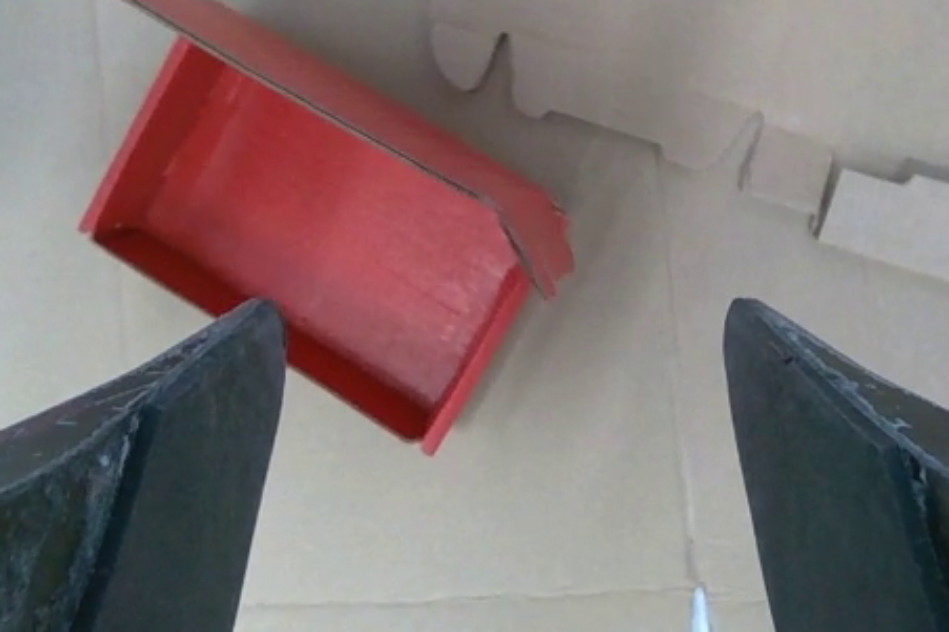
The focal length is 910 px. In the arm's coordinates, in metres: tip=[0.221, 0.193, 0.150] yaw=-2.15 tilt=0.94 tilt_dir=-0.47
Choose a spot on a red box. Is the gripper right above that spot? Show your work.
Red box: at (288, 194)
Spot straight below the gripper: (577, 283)
Error right in the image: about -0.094 m
Error up in the image: about 0.028 m
Image right, in the arm's axes = (cos(yaw), sin(yaw)) = (cos(-2.15), sin(-2.15)) = (-0.547, -0.837)
Image up, in the arm's axes = (-sin(yaw), cos(yaw)) = (0.837, -0.547)
Move = error right * image right + error up * image up = -0.094 * (-0.547, -0.837) + 0.028 * (0.837, -0.547) = (0.075, 0.063) m
Target = tip + move = (0.221, 0.193) + (0.075, 0.063) = (0.296, 0.256) m
Distance to move = sqrt(0.075^2 + 0.063^2) = 0.098 m
Lined up (within 0.02 m)? 0.098 >= 0.02, so no
